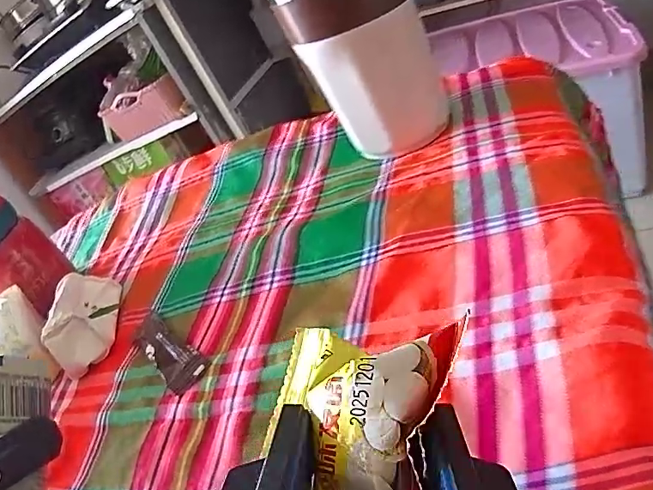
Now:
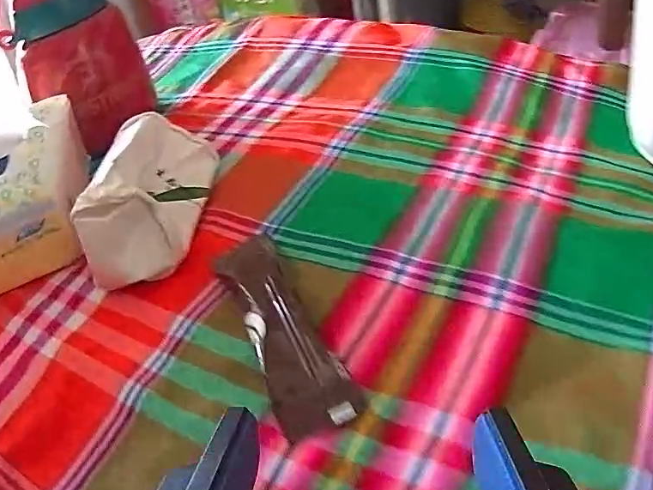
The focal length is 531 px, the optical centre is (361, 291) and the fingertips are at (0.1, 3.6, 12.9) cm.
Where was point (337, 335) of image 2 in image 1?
[194, 339]
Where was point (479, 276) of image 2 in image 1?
[261, 277]
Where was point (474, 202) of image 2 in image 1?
[257, 240]
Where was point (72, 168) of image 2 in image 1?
[34, 324]
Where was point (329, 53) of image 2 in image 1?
[170, 192]
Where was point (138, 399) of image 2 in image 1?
[106, 418]
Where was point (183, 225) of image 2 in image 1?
[108, 327]
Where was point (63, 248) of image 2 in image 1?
[48, 368]
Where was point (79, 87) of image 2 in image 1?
[22, 277]
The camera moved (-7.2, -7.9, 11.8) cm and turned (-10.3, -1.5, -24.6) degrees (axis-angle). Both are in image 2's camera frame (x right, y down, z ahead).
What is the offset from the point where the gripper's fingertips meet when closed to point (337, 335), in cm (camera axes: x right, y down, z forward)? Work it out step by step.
In image 1: (194, 339)
Lens distortion: small
With the camera's turn undone = (194, 339) rotated by (10.3, 1.5, 24.6) degrees = (222, 175)
Disparity in y = 175 - 335 = -160 px
Pixels from centre = 175 - 291 = -116 px
Depth = (focal length · move down - pixels from centre · move ahead) / disparity = (531 · (-7.9) - (-116) · 11.8) / (-160) = (-4194.9 - (-1368.8)) / (-160) = -2826.1 / (-160) = 17.7 cm
Right of the camera = (x - centre x) · depth / focal length = (337 - 361) · 17.7 / 531 = -0.8 cm
Down from the camera = (y - centre y) · depth / focal length = (335 - 291) · 17.7 / 531 = 1.5 cm
From the fingertips = (right, down, depth) - fingertips = (-0.8, 1.5, 17.7) - (0.1, 3.6, 12.9) = (-0.9, -2.1, 4.8) cm
Would the fingertips close on that exact spot? no
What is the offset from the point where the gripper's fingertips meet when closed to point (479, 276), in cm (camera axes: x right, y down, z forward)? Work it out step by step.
In image 1: (261, 277)
Lens distortion: small
With the camera's turn undone = (261, 277) rotated by (10.3, 1.5, 24.6) degrees = (308, 144)
Disparity in x = 308 - 479 = -171 px
Pixels from centre = 308 - 361 = -53 px
Depth = (focal length · move right - pixels from centre · move ahead) / disparity = (531 · (-7.2) - (-53) · 11.8) / (-171) = (-3823.2 - (-625.4)) / (-171) = -3197.8 / (-171) = 18.7 cm
Right of the camera = (x - centre x) · depth / focal length = (479 - 361) · 18.7 / 531 = 4.2 cm
Down from the camera = (y - centre y) · depth / focal length = (276 - 291) · 18.7 / 531 = -0.5 cm
From the fingertips = (right, down, depth) - fingertips = (4.2, -0.5, 18.7) - (0.1, 3.6, 12.9) = (4.1, -4.1, 5.8) cm
Would the fingertips close on that exact spot? no
